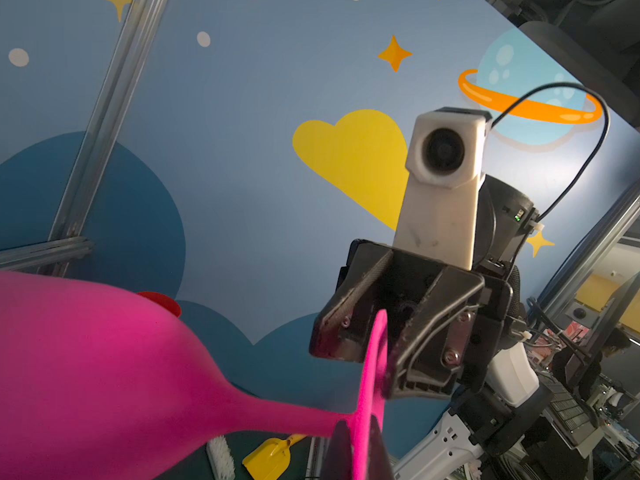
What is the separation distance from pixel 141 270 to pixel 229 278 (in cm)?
20.5

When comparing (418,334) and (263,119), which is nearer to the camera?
(418,334)

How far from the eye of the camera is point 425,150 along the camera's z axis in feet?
0.57

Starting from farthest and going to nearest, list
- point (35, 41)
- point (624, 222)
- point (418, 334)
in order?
point (624, 222), point (35, 41), point (418, 334)

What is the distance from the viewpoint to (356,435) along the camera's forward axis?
0.261 feet

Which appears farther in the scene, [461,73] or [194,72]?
[194,72]

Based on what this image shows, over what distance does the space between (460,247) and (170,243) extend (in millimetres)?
692

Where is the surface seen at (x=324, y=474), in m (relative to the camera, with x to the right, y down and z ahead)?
(0.001, 0.052, 0.067)

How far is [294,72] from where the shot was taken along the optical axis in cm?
62.8

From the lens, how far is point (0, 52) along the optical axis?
0.48m

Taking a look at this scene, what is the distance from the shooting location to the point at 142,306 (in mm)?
124

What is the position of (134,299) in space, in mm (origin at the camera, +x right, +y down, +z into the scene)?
(-73, 23, 126)

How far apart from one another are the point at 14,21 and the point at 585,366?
1.01 metres

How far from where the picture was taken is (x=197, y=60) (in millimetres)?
644

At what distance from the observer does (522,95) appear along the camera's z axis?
58.7cm

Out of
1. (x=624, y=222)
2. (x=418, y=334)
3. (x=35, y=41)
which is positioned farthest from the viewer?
(x=624, y=222)

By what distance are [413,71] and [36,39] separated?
2.002 ft

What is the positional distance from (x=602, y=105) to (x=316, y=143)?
0.60 metres

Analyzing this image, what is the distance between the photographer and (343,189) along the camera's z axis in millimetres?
656

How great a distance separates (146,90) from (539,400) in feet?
2.87

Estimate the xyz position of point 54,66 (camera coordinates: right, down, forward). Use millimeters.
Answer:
(-420, -259, 551)

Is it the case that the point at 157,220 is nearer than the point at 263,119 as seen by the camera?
No

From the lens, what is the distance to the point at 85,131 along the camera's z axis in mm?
661
